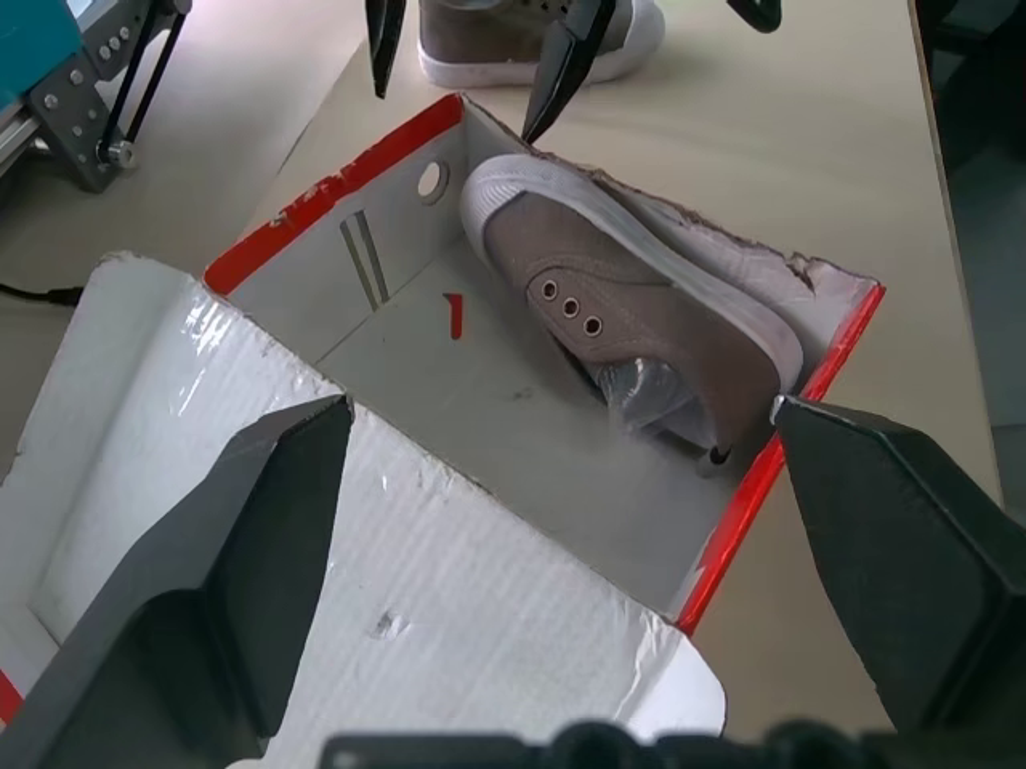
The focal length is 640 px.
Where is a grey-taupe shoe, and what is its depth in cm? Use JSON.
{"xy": [690, 353], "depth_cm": 22.7}
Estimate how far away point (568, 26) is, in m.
0.23
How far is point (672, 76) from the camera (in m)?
0.41
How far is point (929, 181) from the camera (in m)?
0.36
